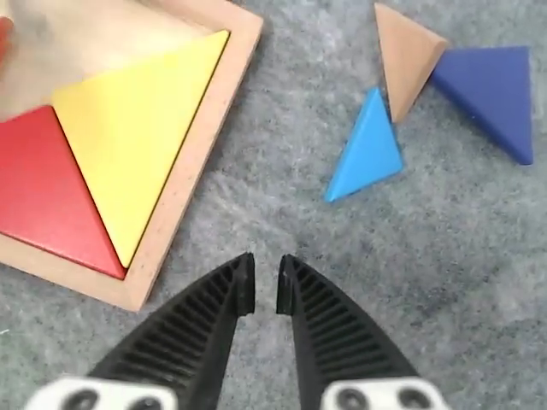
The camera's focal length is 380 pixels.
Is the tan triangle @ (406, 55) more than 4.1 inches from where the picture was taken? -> Yes.
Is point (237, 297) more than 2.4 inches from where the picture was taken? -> Yes.
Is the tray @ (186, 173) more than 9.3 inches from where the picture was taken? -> No.
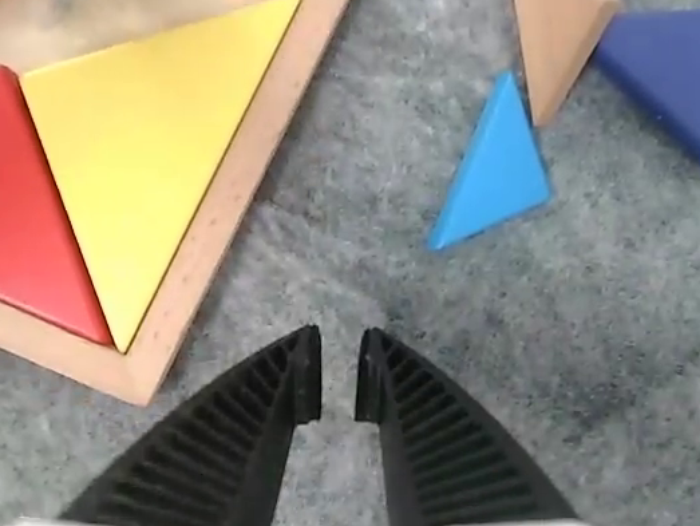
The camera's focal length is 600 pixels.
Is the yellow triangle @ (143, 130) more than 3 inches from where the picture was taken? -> Yes.
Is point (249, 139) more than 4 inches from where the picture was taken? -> Yes.
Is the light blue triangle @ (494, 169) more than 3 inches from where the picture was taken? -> Yes.
